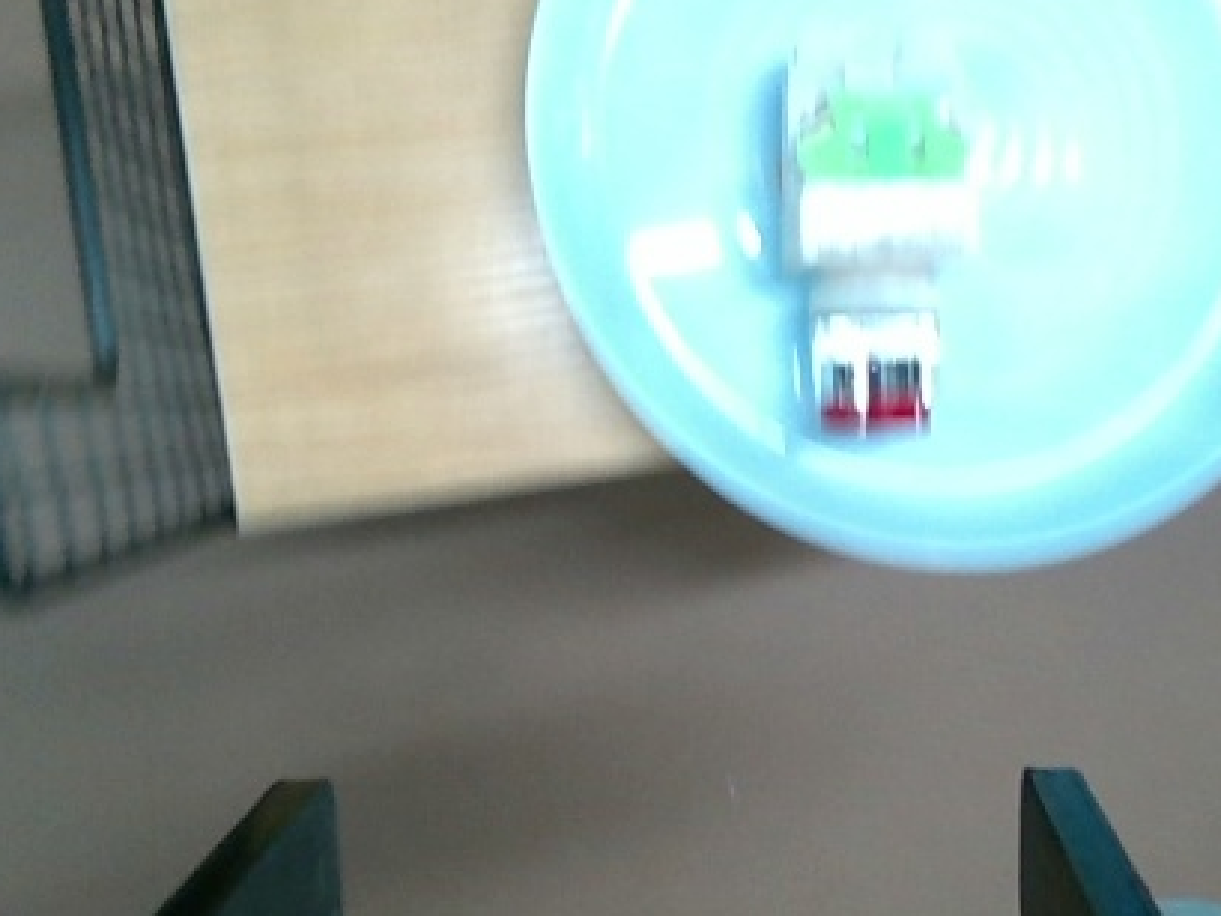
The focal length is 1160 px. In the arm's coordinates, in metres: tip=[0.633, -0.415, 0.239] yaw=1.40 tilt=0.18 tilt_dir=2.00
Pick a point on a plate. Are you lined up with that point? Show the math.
Plate: pixel (661, 82)
Where the gripper would land: (629, 547)
Gap right in the picture: about 0.004 m
Gap up in the picture: about 0.123 m
Picture right, in the arm's axes = (cos(yaw), sin(yaw)) = (cos(1.40), sin(1.40)) = (0.170, 0.985)
Picture up, in the arm's axes = (-sin(yaw), cos(yaw)) = (-0.985, 0.170)
Move = gap right * picture right + gap up * picture up = 0.004 * (0.170, 0.985) + 0.123 * (-0.985, 0.170) = (-0.120, 0.025) m
New position = tip + move = (0.633, -0.415) + (-0.120, 0.025) = (0.513, -0.390) m
Distance to move = sqrt((-0.120)^2 + 0.025^2) = 0.123 m
Lined up (within 0.02 m)? 0.123 >= 0.02, so no
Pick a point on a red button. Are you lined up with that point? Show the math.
Red button: pixel (879, 392)
Where the gripper would land: (629, 547)
Gap right in the picture: about 0.045 m
Gap up in the picture: about 0.055 m
Picture right, in the arm's axes = (cos(yaw), sin(yaw)) = (cos(1.40), sin(1.40)) = (0.170, 0.985)
Picture up, in the arm's axes = (-sin(yaw), cos(yaw)) = (-0.985, 0.170)
Move = gap right * picture right + gap up * picture up = 0.045 * (0.170, 0.985) + 0.055 * (-0.985, 0.170) = (-0.047, 0.054) m
New position = tip + move = (0.633, -0.415) + (-0.047, 0.054) = (0.586, -0.361) m
Distance to move = sqrt((-0.047)^2 + 0.054^2) = 0.072 m
Lined up (within 0.02 m)? 0.072 >= 0.02, so no
